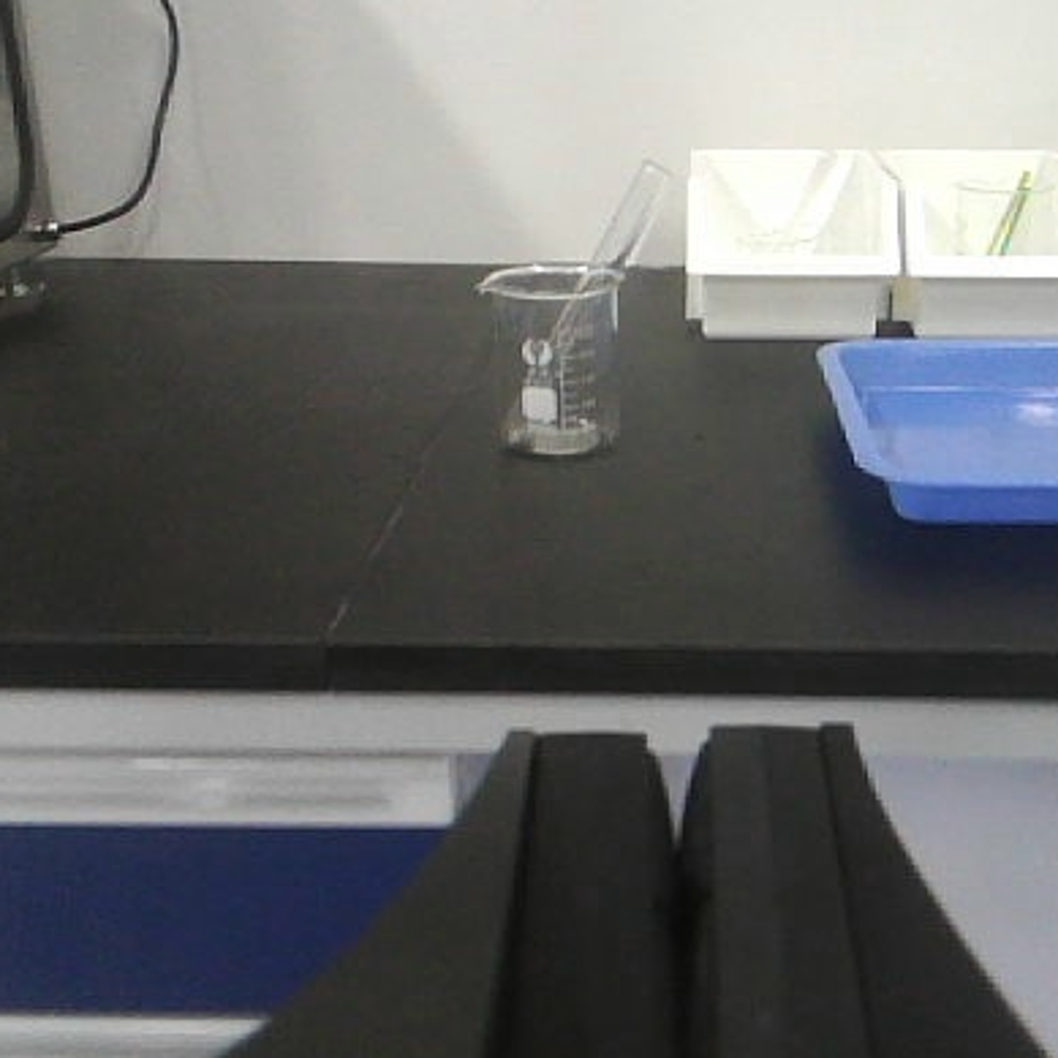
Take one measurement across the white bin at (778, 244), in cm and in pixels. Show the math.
Real span ≈ 15.4 cm
Endpoints: (686, 244), (898, 244)
Span in pixels = 898 − 686 = 212 px
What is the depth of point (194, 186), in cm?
124.7
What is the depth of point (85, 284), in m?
1.172
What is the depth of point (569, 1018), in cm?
8.8
